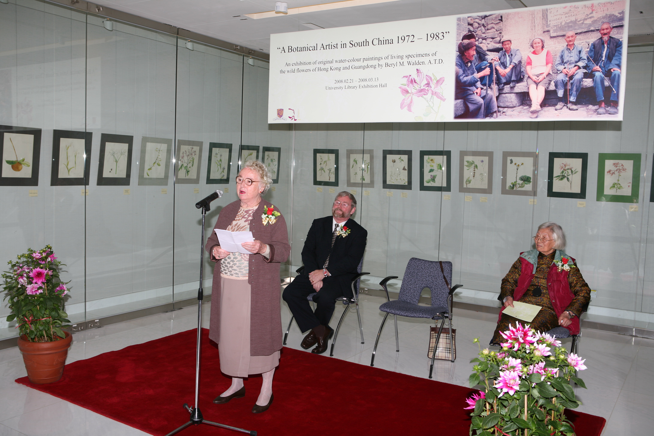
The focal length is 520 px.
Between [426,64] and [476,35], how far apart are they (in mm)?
492

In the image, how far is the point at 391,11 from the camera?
5410 millimetres

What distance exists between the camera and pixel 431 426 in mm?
3561

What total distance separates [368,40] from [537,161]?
2876 mm

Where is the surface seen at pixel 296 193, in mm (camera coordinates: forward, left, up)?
(8172, 473, 381)

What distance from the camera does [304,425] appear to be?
11.6ft

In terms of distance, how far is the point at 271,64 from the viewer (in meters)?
5.64

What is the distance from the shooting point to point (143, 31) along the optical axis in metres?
6.07

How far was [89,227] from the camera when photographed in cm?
561

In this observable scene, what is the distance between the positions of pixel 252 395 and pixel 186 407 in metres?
0.63

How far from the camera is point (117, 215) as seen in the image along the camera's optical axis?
5926 millimetres

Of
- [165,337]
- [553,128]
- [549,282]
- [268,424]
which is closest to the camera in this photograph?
[268,424]

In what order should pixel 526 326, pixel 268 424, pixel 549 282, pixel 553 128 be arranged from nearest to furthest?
pixel 526 326
pixel 268 424
pixel 549 282
pixel 553 128

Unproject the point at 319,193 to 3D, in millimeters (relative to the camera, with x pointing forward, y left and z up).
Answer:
(7965, 118, 378)

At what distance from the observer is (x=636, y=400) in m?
4.16

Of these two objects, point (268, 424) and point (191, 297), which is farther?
point (191, 297)

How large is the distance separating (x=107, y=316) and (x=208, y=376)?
6.89ft

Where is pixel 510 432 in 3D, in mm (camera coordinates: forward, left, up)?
(2162, -766, -893)

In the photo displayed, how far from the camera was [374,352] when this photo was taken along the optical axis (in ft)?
15.5

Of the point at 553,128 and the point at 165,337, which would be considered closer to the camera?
the point at 165,337

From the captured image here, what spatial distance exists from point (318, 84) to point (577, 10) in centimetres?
243

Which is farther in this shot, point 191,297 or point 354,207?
point 191,297

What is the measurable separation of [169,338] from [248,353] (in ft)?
7.04
